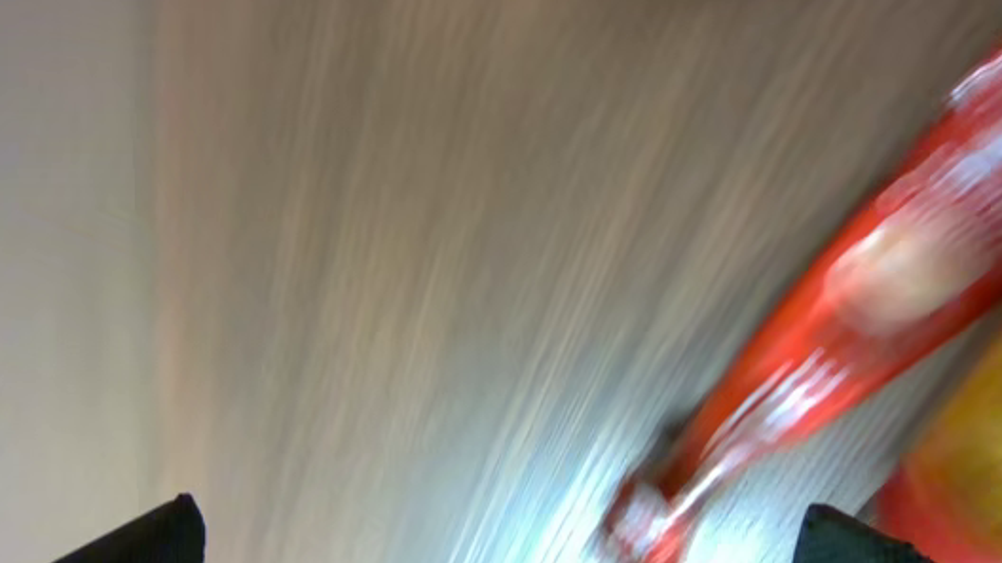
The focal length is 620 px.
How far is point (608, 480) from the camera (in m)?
0.180
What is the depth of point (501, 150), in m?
0.174
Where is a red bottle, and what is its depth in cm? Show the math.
Pixel: (953, 234)
Edges: (829, 243), (945, 340)
Size in the image = √((945 - 829)² + (340 - 243)²) = 151 px
True size ≈ 2.9 cm
Distance = focal length × true size / size in the image = 620 × 2.9 / 151 = 11.9 cm
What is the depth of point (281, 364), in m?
0.260
